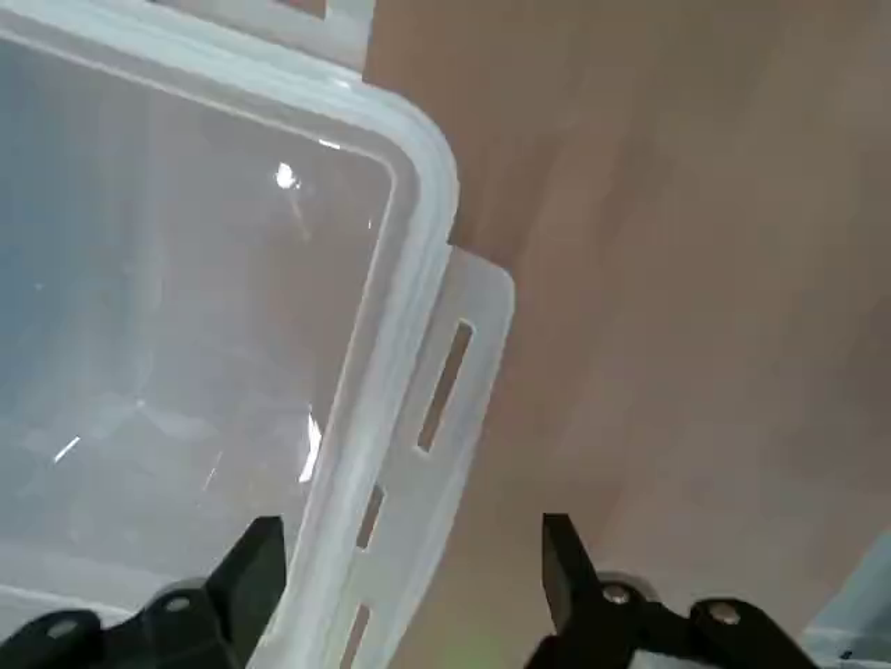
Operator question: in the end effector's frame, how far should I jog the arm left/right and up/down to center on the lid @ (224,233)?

9.3 cm to the left, then 9.1 cm up

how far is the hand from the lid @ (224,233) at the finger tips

16.3 cm

